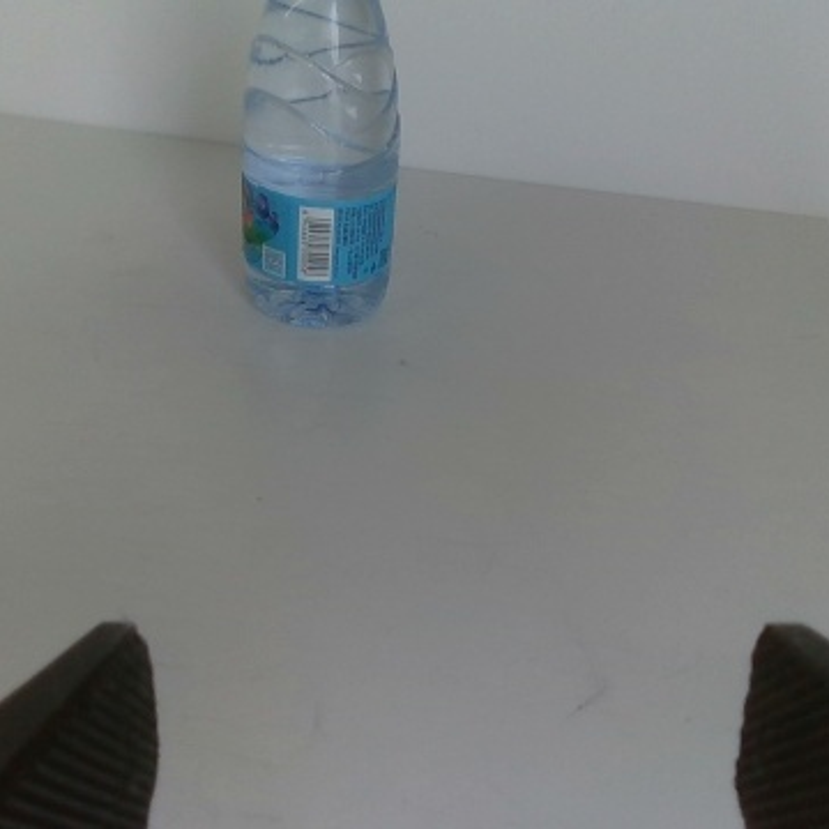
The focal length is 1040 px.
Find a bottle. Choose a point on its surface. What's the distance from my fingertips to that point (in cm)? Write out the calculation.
Where the fingertips would meet: pixel (449, 700), depth ≈ 11.9 cm
Bottle: pixel (321, 118), depth ≈ 39.6 cm
Forward = object depth − fingertip depth = 39.6 − 11.9 = 27.7 cm
Right of the fingertips ≈ -3.2 cm
Down from the fingertips ≈ -14.7 cm
Distance = √(forward² + right² + down²) = √(27.7² + (-3.2)² + (-14.7)²) = 31.5 cm
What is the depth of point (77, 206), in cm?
53.8
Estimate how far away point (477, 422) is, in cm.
40.4
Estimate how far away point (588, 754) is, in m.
0.28
